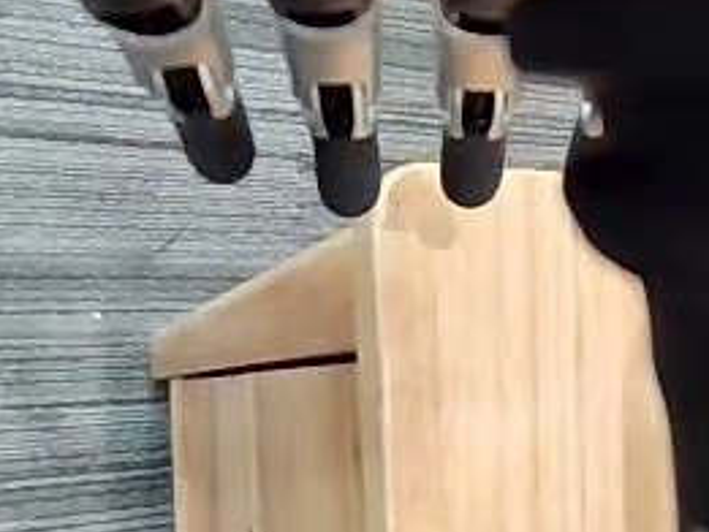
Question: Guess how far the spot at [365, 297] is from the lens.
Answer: 18.1 cm

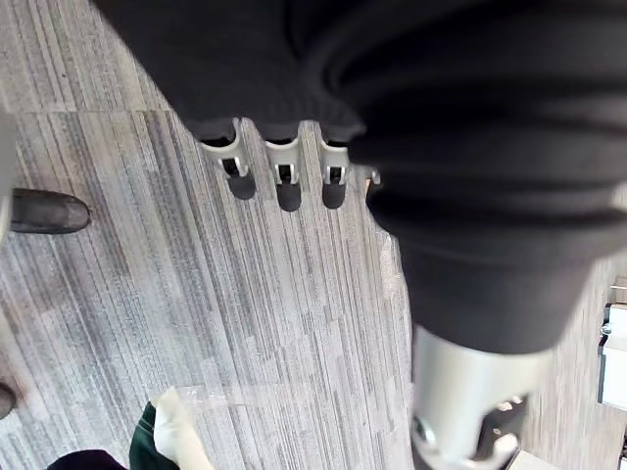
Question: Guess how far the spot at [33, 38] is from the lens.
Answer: 44.8 cm

